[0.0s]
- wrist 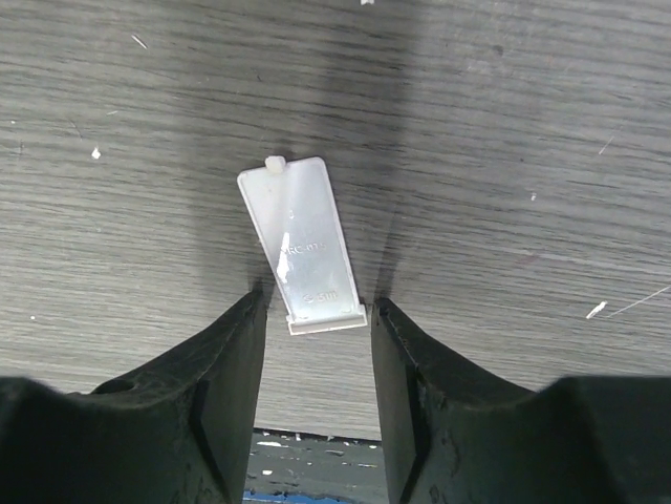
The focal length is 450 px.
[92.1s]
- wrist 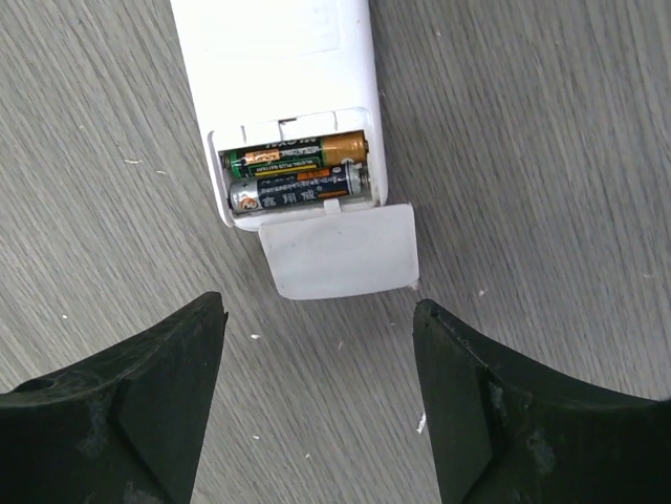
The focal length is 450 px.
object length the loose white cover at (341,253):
1.9 inches
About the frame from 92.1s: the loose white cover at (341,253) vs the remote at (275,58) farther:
the loose white cover
